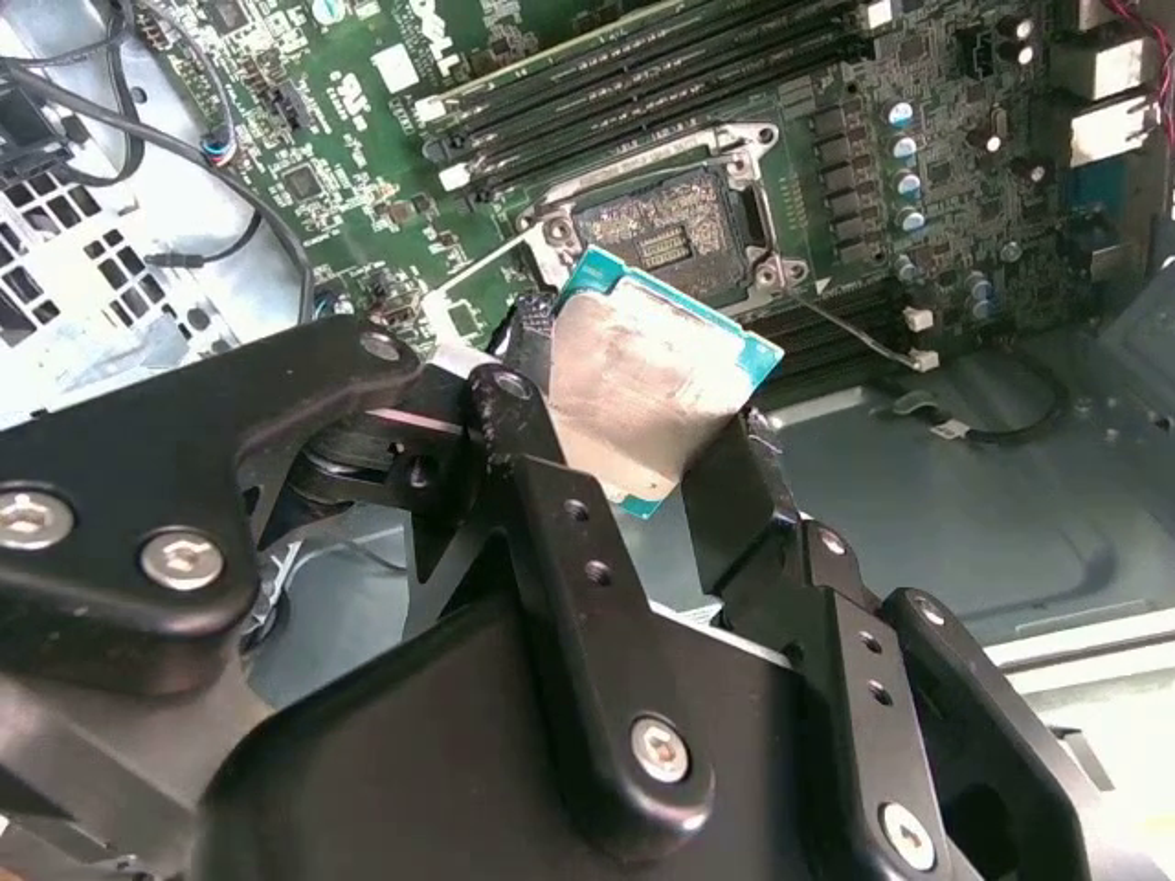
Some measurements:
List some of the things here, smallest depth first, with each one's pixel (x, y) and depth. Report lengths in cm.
black cable: [41, 87]; 23.7 cm
black cable: [122, 32]; 24.0 cm
black cable: [134, 147]; 25.8 cm
green motherboard: [900, 167]; 26.7 cm
black cable: [939, 419]; 29.3 cm

